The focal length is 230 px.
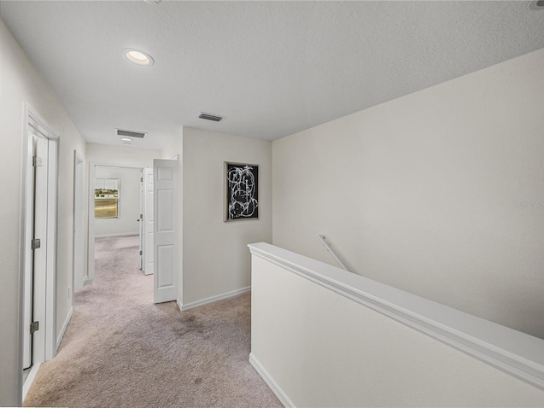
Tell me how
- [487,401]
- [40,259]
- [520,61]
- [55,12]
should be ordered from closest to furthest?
[487,401]
[55,12]
[520,61]
[40,259]

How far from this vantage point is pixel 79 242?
3710 millimetres

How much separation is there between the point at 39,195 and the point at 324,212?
2834 millimetres

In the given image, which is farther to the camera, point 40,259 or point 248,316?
point 248,316

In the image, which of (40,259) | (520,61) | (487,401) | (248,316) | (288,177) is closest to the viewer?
(487,401)

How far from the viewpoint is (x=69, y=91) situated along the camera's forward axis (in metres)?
2.02

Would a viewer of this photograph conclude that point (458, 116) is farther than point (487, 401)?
Yes

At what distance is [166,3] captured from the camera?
3.66 feet

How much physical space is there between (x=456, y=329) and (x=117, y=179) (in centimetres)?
972

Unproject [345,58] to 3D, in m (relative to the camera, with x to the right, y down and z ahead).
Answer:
(0.49, -0.97, 1.56)

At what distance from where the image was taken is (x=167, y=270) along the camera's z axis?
129 inches

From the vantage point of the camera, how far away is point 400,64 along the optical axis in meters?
1.63

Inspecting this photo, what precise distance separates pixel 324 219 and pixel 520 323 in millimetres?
1821

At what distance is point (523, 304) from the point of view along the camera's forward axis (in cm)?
150

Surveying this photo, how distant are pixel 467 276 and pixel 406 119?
4.46ft

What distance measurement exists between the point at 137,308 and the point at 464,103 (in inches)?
158

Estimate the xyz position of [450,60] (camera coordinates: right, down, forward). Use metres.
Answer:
(1.20, -0.96, 1.57)

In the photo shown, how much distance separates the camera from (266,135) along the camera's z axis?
11.4 feet

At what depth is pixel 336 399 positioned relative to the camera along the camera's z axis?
1224 mm

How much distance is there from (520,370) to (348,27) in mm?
1569

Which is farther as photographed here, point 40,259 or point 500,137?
point 40,259

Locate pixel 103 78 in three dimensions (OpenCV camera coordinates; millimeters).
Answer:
(-1282, -960, 1792)

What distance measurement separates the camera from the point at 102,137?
362 centimetres
